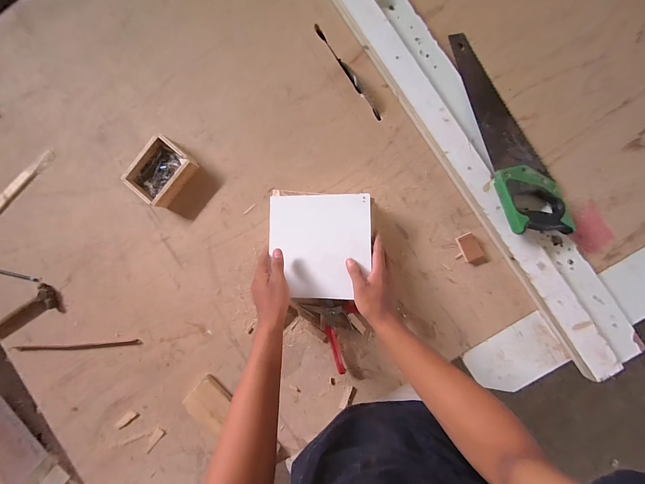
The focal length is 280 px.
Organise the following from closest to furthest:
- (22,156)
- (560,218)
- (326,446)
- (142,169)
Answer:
(326,446) < (560,218) < (142,169) < (22,156)

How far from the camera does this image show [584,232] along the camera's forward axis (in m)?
0.546

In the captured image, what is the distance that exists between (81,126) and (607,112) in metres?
1.106

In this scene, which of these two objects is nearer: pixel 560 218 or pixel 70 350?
pixel 560 218

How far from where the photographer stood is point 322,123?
1.940ft

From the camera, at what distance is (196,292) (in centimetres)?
62.1

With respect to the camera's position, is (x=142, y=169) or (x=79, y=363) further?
(x=79, y=363)

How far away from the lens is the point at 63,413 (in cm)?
64.2

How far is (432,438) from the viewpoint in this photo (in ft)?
1.354

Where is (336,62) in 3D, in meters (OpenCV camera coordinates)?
(0.029, -0.378, 0.585)

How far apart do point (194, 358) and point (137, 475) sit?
316 millimetres

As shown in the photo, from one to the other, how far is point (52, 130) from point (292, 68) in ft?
1.809

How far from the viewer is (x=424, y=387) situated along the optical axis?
16.61 inches

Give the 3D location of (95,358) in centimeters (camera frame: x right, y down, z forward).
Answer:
(-53.5, 27.4, 65.4)

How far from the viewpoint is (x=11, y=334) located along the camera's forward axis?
0.659 metres

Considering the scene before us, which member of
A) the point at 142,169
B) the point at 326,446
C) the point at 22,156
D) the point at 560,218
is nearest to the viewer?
the point at 326,446

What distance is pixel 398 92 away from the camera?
22.15 inches

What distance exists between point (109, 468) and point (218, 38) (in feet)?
3.313

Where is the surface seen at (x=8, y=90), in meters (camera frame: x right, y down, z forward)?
(-0.717, -0.345, 0.633)

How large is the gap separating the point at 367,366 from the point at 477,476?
0.258 meters

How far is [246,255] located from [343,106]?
0.382 meters

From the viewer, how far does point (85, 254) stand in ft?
2.093

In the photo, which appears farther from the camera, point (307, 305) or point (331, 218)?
point (307, 305)
